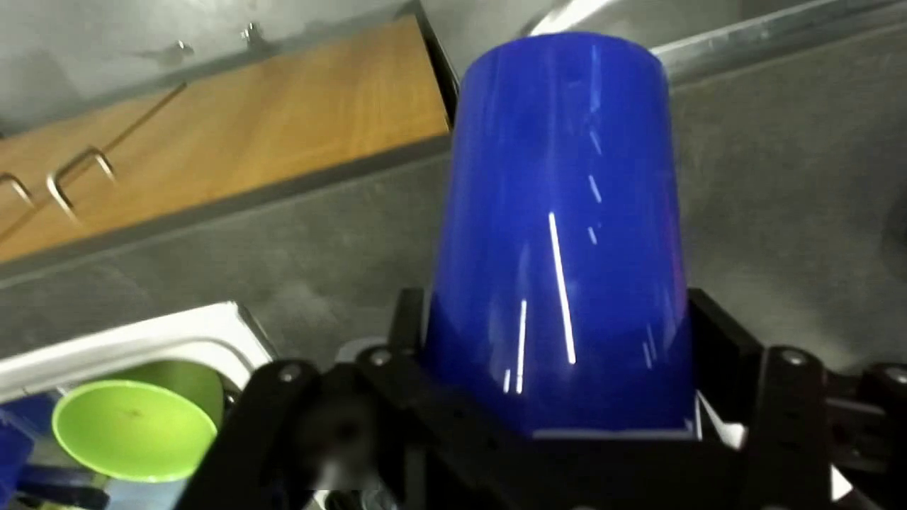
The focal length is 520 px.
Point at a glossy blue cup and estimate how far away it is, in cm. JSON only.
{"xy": [558, 324], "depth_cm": 12.3}
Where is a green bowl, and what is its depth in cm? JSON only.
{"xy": [137, 420], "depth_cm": 51.6}
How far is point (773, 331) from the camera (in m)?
0.445
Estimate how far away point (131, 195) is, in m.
0.465
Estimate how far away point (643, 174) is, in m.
0.138
